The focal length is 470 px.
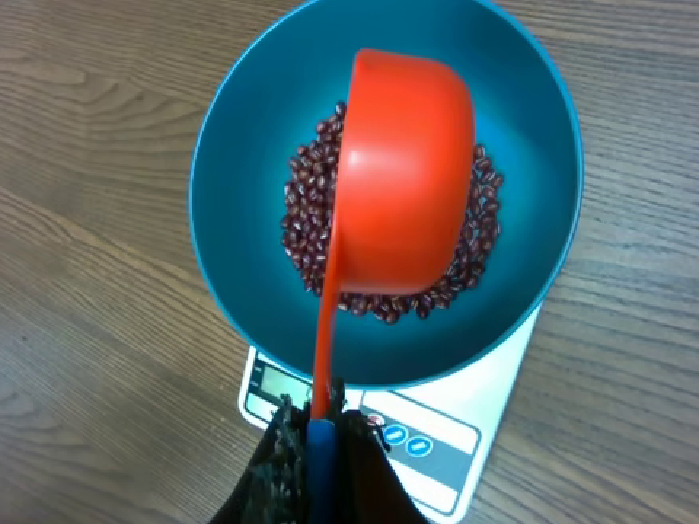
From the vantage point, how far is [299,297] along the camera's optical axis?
0.807 feet

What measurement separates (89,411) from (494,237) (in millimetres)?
343

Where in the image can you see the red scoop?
[404,166]

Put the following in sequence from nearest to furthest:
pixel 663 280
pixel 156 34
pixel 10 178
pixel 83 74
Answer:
pixel 663 280, pixel 156 34, pixel 83 74, pixel 10 178

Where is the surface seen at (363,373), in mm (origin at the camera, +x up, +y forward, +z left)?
(-47, 201, -6)

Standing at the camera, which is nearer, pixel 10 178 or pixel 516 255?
pixel 516 255

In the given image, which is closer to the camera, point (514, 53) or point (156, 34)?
point (514, 53)

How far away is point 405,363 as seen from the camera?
20.7 cm

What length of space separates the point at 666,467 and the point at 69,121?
484 mm

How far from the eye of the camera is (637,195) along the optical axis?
24.7 cm

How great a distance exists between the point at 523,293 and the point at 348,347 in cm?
8.4

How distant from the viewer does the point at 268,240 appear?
256mm

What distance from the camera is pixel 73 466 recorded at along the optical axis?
0.38 m

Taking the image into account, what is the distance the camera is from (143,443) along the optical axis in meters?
0.35

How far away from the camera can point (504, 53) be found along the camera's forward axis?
185 millimetres

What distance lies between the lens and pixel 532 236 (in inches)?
8.14

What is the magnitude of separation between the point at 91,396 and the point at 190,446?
103 millimetres

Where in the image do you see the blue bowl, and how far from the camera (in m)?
(222, 160), 0.230 m

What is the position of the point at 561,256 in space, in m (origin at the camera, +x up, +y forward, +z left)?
(0.002, 0.163, -0.072)
